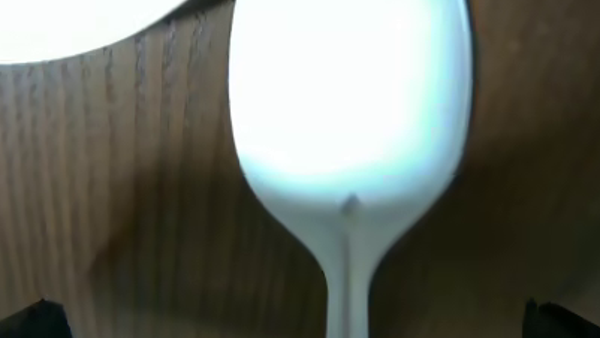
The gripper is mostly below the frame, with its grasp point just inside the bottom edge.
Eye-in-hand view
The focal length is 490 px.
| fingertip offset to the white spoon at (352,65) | right 11 mm, then up 52 mm, then forward 5 mm |
